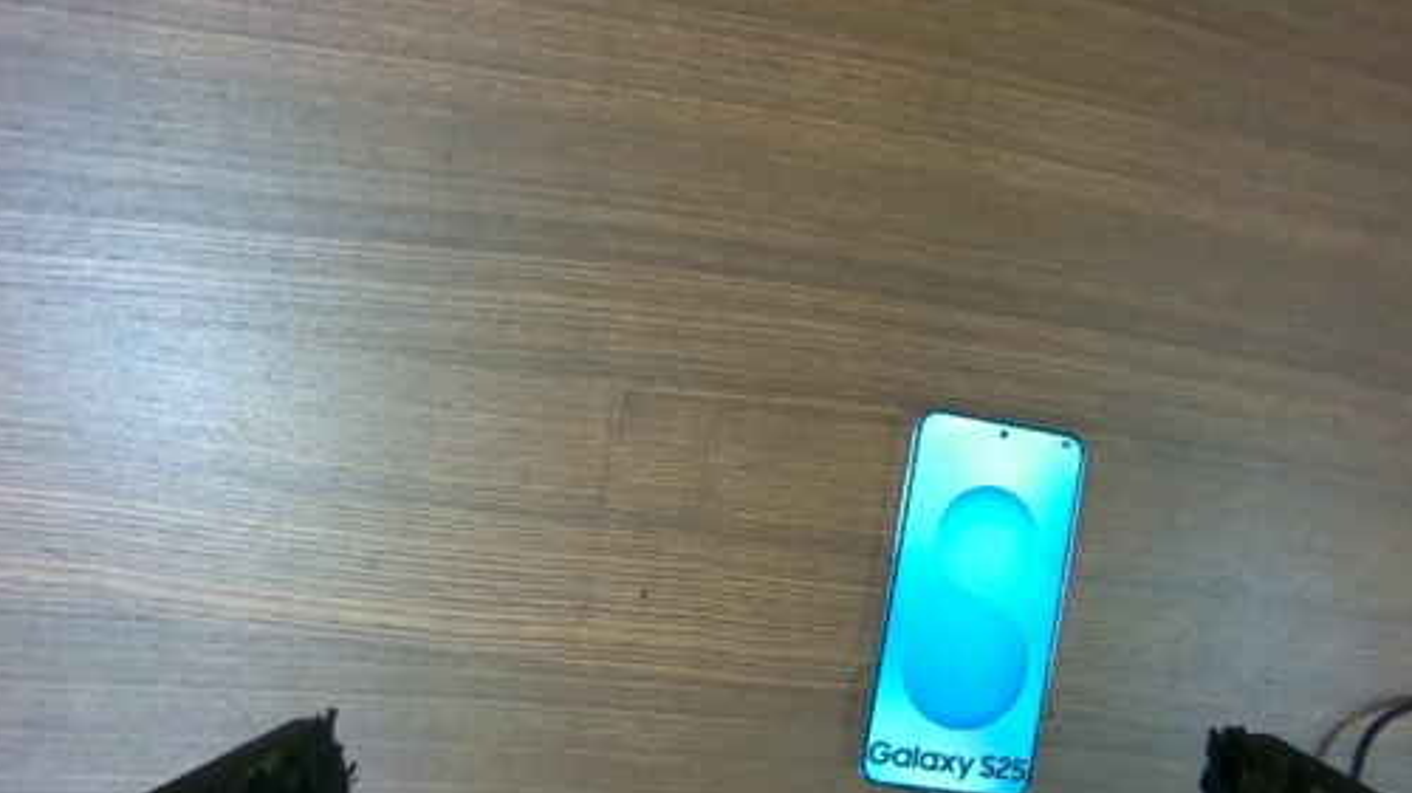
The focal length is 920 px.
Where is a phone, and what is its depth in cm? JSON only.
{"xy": [981, 554], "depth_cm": 35.5}
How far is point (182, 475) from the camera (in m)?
0.316
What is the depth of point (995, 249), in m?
0.366
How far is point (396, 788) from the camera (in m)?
0.327
